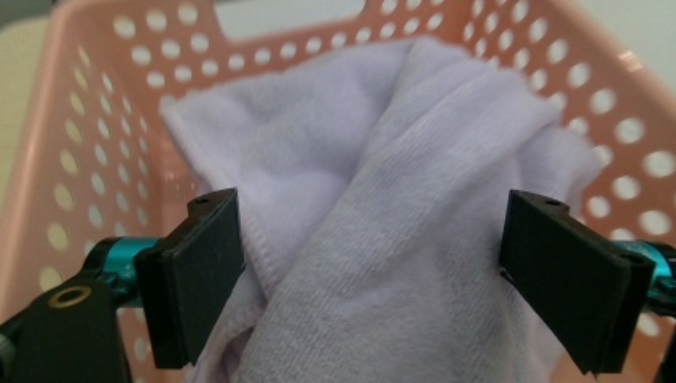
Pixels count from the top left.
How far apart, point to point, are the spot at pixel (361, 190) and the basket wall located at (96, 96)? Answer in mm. 137
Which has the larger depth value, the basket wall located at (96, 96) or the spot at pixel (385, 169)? basket wall located at (96, 96)
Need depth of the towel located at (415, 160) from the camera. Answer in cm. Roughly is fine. 11
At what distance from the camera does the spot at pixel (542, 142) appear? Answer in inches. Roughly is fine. 5
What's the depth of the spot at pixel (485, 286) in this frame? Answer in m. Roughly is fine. 0.10
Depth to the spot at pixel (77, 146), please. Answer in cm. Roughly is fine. 13
